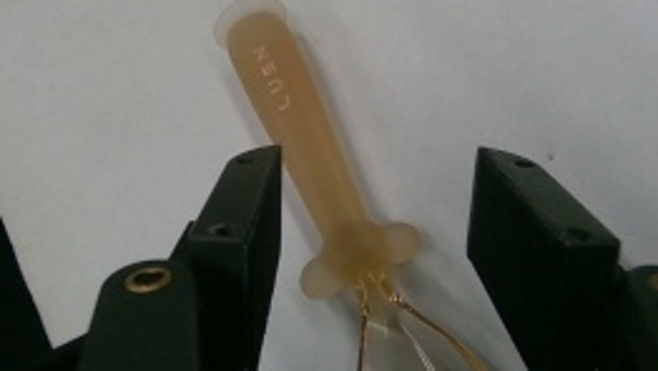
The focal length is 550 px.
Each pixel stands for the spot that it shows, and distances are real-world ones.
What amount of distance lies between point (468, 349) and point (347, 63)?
7.9 centimetres

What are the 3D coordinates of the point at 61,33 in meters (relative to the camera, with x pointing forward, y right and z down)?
(0.176, -0.089, -0.050)

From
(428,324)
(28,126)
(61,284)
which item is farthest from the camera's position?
(28,126)

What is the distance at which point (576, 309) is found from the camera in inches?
2.74

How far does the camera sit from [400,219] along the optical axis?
128 mm

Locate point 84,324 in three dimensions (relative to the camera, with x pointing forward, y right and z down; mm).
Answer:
(133, -59, 34)

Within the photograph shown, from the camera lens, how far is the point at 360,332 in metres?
0.120

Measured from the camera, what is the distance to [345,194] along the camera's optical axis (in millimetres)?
131

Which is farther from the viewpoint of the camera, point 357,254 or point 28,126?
point 28,126

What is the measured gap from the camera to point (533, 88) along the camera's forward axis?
0.135 meters

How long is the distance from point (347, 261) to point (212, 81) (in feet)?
0.222

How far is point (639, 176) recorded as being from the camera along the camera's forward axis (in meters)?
0.122

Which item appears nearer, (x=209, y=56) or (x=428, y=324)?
(x=428, y=324)

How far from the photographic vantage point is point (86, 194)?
148 millimetres

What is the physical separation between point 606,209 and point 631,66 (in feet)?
0.128

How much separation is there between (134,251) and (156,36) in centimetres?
6.9

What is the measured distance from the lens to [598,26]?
0.453 ft

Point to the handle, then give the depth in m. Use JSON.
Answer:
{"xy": [295, 116], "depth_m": 0.140}
